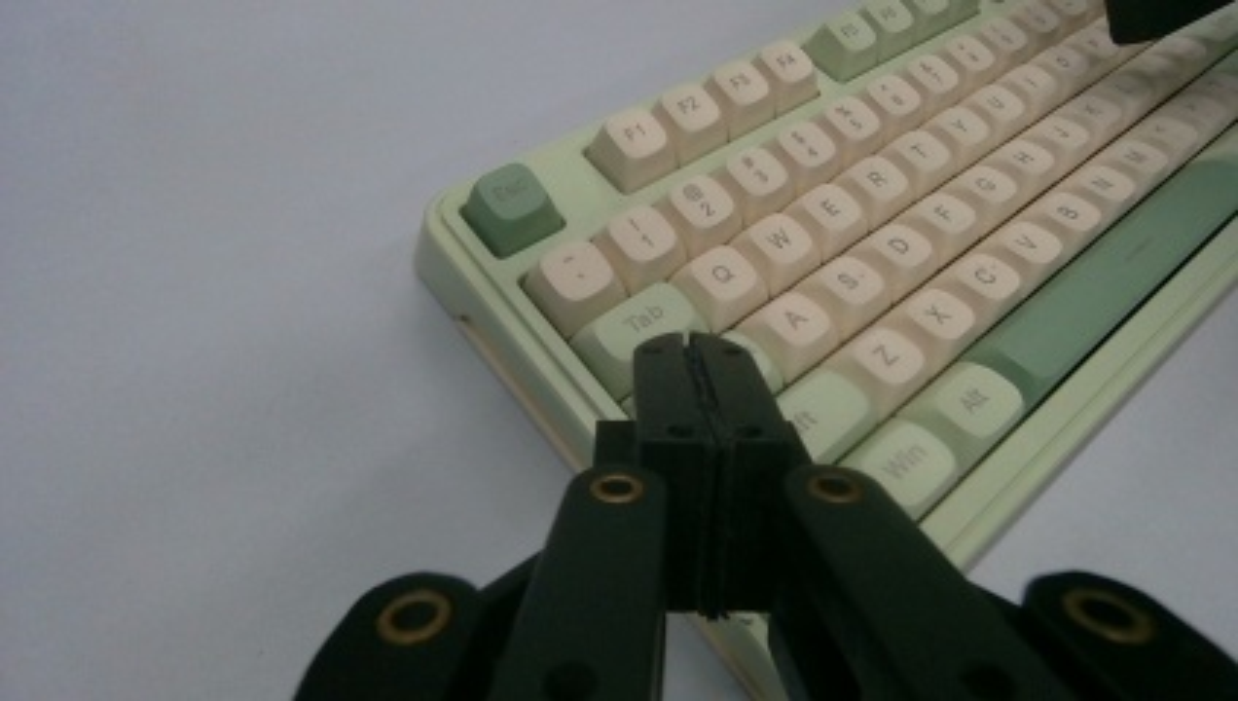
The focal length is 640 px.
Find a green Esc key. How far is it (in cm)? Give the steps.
Position in the image: (509, 211)
Endpoints: (487, 177), (530, 243)
Apparent size = sqrt((530 - 487)^2 + (243 - 177)^2) = 79 px
Physical size ≈ 1.8 cm
Depth = focal length * physical size / apparent size = 640 * 1.8 / 79 = 14.6 cm
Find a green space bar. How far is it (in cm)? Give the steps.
Position in the image: (1049, 331)
Endpoints: (1099, 242), (1147, 293)
Apparent size = sqrt((1147 - 1099)^2 + (293 - 242)^2) = 70 px
Physical size ≈ 1.6 cm
Depth = focal length * physical size / apparent size = 640 * 1.6 / 70 = 14.6 cm
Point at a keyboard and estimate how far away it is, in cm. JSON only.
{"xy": [918, 202], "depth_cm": 17.0}
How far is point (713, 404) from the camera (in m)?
0.082
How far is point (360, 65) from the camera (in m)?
0.243
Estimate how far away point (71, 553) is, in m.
0.138
